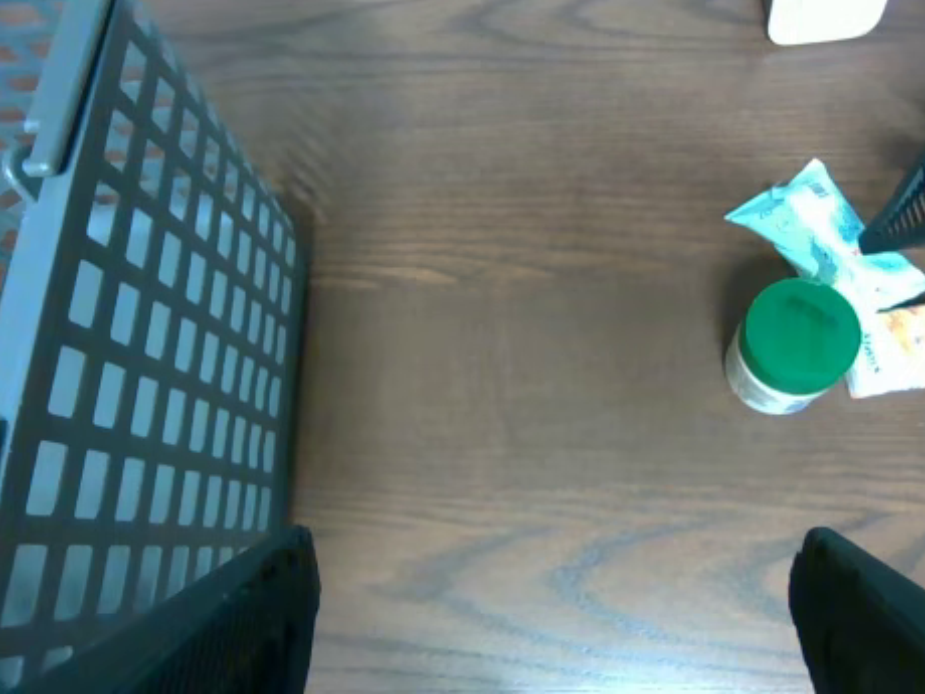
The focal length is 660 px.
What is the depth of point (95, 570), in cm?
24.6
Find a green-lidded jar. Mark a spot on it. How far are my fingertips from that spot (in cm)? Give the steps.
Where the fingertips would meet: pixel (543, 563), depth ≈ 9.5 cm
Green-lidded jar: pixel (797, 340), depth ≈ 36.8 cm
Forward = object depth - fingertip depth = 36.8 - 9.5 = 27.3 cm
Right of the fingertips ≈ 14.1 cm
Down from the fingertips ≈ -2.9 cm
Distance = sqrt(forward^2 + right^2 + down^2) = sqrt(27.3^2 + 14.1^2 + (-2.9)^2) = 30.9 cm
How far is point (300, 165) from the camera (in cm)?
54.2
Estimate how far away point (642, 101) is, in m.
0.530
